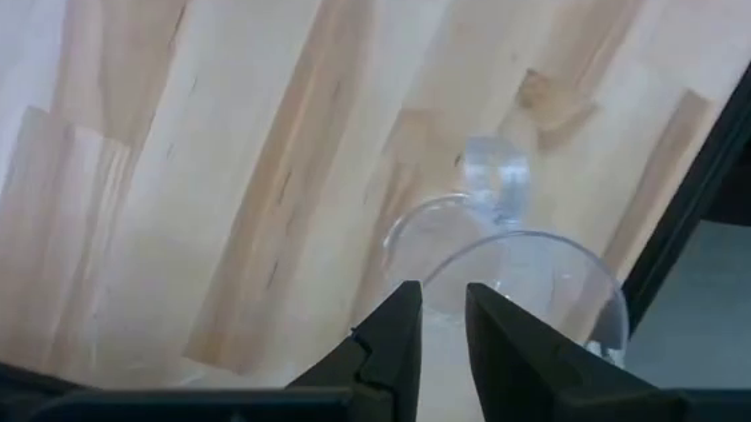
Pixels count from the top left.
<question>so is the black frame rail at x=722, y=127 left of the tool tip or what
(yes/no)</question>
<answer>no</answer>
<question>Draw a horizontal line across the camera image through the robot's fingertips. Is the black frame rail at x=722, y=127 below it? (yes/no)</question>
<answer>no</answer>
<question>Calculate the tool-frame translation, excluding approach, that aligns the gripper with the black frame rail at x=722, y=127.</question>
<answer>right by 151 mm; up by 28 mm</answer>
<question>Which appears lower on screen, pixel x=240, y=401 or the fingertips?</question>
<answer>pixel x=240, y=401</answer>
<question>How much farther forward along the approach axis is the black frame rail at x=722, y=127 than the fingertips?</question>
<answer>126 mm</answer>
